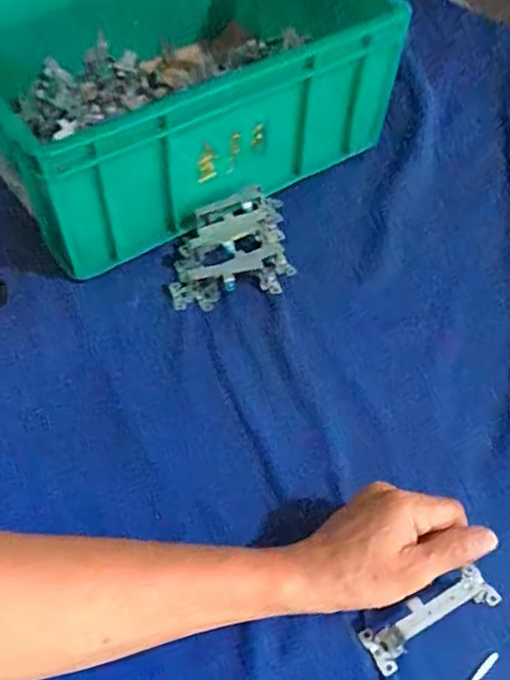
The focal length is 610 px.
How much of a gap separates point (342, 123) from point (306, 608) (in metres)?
0.512

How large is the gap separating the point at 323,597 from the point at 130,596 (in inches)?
4.94

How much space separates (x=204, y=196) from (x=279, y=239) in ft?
0.297

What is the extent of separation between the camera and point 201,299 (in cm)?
60.0

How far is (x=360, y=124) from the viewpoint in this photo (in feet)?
2.351

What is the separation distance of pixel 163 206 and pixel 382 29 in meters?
0.264

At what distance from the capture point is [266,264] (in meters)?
0.614

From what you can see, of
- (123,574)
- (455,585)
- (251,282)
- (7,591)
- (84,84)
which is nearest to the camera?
(7,591)

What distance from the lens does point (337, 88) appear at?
65.2cm

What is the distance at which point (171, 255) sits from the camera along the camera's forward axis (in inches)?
24.58

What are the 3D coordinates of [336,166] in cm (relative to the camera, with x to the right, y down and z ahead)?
(9.0, -19.0, 72.8)

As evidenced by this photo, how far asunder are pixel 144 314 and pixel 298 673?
0.353m

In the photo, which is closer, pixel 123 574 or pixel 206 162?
pixel 123 574

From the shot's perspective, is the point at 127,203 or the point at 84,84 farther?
the point at 84,84

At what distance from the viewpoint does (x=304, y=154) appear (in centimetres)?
69.4

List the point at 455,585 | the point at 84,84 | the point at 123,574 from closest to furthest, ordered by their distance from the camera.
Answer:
the point at 123,574 < the point at 455,585 < the point at 84,84

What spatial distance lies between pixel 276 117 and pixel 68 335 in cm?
29.0

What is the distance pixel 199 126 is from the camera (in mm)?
572

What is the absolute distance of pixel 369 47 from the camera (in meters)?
0.634

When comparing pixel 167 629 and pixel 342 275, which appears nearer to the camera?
pixel 167 629

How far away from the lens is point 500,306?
606 millimetres

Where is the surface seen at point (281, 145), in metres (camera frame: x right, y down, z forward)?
(0.026, -0.194, 0.665)

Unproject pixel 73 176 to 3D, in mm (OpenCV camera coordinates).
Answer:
(-159, -139, 555)
